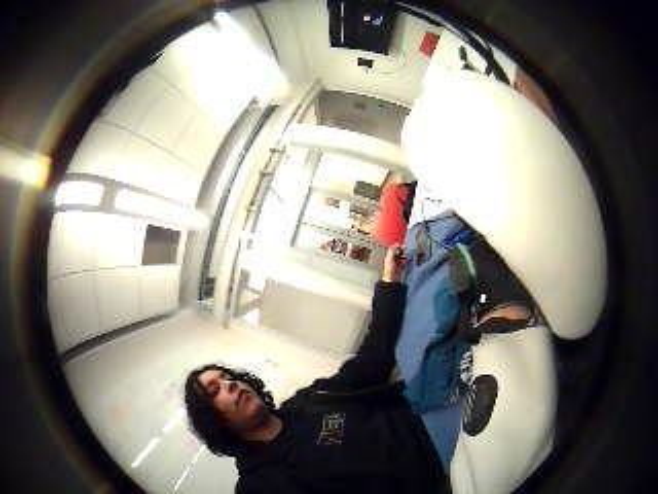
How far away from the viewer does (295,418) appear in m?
0.348

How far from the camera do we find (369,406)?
36.3cm

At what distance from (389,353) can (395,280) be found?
242mm

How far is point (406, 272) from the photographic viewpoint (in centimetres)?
54.1

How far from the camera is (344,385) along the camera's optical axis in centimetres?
43.9

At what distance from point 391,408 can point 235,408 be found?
1.380 ft

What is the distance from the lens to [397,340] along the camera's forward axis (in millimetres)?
456

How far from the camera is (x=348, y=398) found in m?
0.373

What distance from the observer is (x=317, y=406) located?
37.1 cm

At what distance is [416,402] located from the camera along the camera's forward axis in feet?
0.778

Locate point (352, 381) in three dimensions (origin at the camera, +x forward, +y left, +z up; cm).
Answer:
(44.0, -7.6, -31.7)

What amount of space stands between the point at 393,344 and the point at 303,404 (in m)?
0.336

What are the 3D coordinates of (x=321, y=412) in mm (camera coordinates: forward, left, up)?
(348, 19, -359)

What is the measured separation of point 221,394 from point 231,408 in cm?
4.8

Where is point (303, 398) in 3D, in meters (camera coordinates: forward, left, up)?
(0.414, 0.080, -0.365)

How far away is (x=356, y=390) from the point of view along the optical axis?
42.3cm

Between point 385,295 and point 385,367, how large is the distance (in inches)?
9.25
